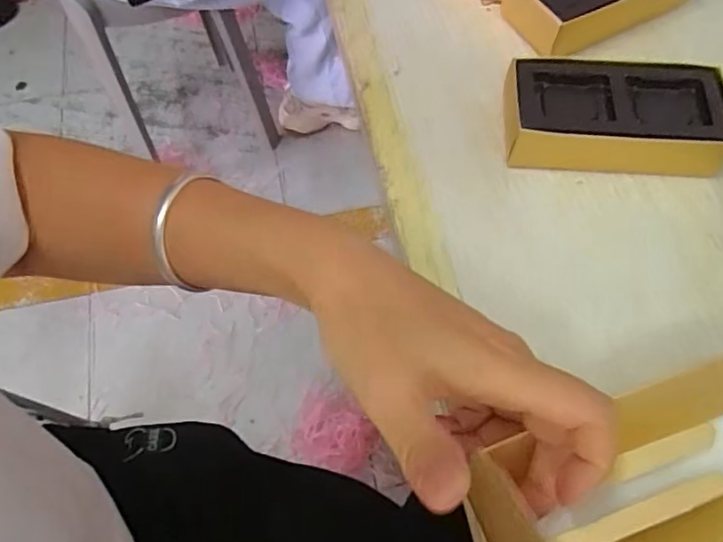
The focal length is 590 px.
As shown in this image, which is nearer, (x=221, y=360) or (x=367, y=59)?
(x=367, y=59)

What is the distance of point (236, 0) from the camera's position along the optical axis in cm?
85.7

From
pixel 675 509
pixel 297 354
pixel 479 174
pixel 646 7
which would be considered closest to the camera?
pixel 675 509

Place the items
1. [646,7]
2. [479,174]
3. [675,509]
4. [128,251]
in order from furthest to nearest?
[646,7] > [479,174] > [128,251] > [675,509]

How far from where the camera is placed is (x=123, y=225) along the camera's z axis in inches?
11.11

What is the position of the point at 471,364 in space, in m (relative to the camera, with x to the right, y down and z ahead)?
(0.038, 0.033, 0.207)

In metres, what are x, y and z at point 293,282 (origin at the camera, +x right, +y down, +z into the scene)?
(-0.027, 0.004, 0.234)

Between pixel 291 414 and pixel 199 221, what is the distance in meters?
0.83

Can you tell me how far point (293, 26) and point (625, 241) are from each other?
81.8cm

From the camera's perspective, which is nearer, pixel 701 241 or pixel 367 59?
pixel 701 241

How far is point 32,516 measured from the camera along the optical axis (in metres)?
0.25

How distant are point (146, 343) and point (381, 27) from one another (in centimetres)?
85.5

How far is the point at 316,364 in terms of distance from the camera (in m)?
1.04

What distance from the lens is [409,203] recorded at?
31.9cm

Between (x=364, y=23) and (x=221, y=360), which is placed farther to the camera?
(x=221, y=360)

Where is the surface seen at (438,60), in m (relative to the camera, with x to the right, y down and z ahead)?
(0.050, -0.136, 0.377)

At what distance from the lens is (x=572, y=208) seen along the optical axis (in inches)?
12.69

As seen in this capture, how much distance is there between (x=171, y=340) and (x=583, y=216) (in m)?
0.91

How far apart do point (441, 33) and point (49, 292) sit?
3.078 ft

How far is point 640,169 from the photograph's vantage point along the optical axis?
322mm

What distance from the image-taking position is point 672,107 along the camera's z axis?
31.5 centimetres

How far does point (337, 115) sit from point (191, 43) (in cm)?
45.3

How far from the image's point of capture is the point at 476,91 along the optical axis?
0.36 meters
